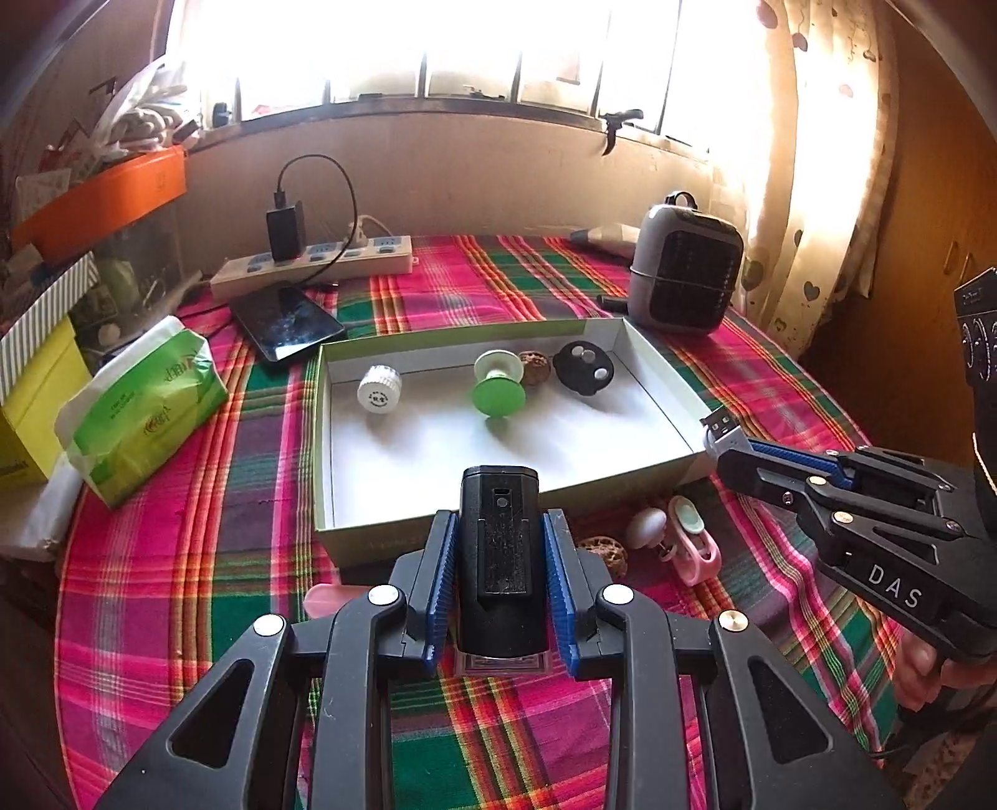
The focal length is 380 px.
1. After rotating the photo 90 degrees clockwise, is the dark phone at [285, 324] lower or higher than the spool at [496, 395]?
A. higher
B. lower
A
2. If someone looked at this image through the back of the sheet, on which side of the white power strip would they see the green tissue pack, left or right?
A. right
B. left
A
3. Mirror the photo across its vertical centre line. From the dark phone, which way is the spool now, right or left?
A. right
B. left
B
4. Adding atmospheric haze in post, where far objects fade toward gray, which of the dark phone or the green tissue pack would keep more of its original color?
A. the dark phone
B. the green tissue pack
B
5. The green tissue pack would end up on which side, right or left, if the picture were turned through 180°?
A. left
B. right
B
